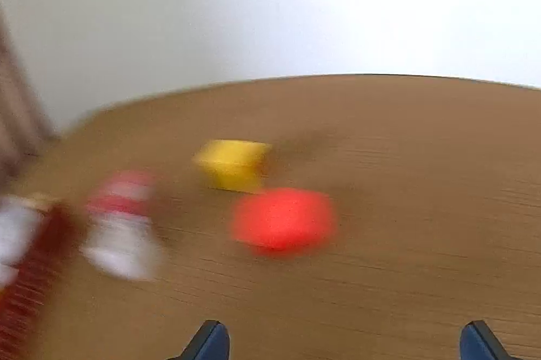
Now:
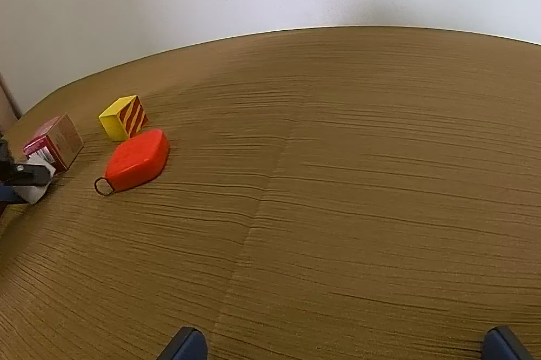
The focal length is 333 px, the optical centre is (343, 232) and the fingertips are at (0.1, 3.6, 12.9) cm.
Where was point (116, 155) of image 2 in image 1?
[254, 213]
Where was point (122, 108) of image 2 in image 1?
[256, 159]
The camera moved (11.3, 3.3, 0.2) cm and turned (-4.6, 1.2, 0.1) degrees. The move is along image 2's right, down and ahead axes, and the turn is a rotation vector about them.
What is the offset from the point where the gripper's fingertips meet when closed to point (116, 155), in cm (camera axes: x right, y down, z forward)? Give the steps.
Match in image 1: (254, 213)
Lens distortion: too large to triangulate
Depth by eye ≈ 19.8 cm
Right of the camera ≈ -16.7 cm
Down from the camera ≈ -5.7 cm
Offset = (right, down, depth) - fingertips = (-16.7, -5.7, 19.8) - (0.1, 3.6, 12.9) = (-16.8, -9.3, 6.9) cm
Would closing now pinch that exact spot? no
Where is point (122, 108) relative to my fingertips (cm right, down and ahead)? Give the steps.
Match in image 1: (256, 159)
Lens distortion: too large to triangulate
Depth by eye ≈ 22.1 cm
Right of the camera ≈ -18.7 cm
Down from the camera ≈ -10.5 cm
Offset = (right, down, depth) - fingertips = (-18.7, -10.5, 22.1) - (0.1, 3.6, 12.9) = (-18.8, -14.1, 9.2) cm
Would closing now pinch that exact spot? no
